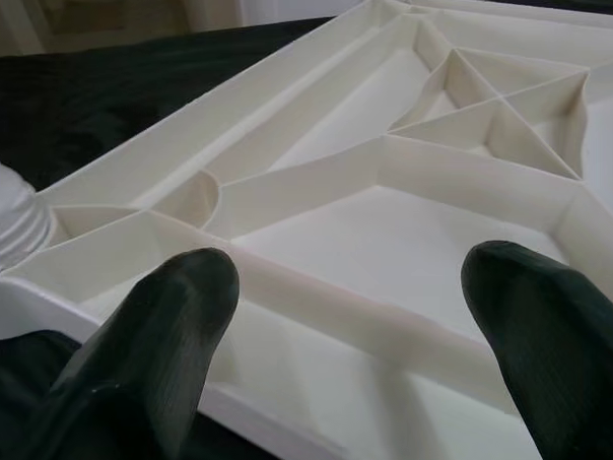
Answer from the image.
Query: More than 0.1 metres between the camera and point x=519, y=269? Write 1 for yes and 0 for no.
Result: 0
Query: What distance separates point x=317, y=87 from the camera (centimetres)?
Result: 26.5 centimetres
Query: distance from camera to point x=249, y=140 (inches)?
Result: 8.6 inches
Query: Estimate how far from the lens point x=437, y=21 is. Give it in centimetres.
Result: 34.2 centimetres
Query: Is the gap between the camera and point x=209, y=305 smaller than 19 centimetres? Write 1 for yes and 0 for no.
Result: 1
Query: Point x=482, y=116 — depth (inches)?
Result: 8.9 inches
